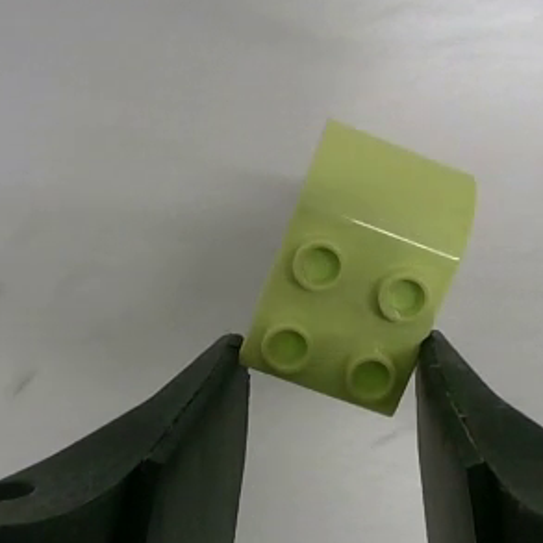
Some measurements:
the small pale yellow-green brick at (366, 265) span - 47 millimetres
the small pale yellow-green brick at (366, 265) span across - 30 millimetres
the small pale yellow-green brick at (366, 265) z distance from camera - 129 millimetres
